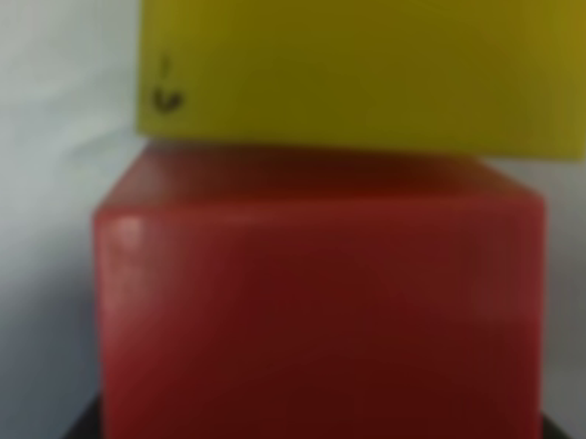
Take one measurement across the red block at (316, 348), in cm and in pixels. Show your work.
Actual size ≈ 4.2 cm
Edge pixels: (102, 348), (539, 348)
Size in pixels = 539 - 102 = 437 px
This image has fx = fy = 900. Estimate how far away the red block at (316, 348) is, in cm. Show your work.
Distance from the camera = focal length * actual size / size in pixels = 900 * 4.2 / 437 = 8.6 cm
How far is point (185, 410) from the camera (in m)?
0.086
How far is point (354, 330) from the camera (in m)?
0.086
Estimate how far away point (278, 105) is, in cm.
7.3
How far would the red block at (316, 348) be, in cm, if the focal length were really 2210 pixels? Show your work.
Distance from the camera = focal length * actual size / size in pixels = 2210 * 4.2 / 437 = 21.2 cm
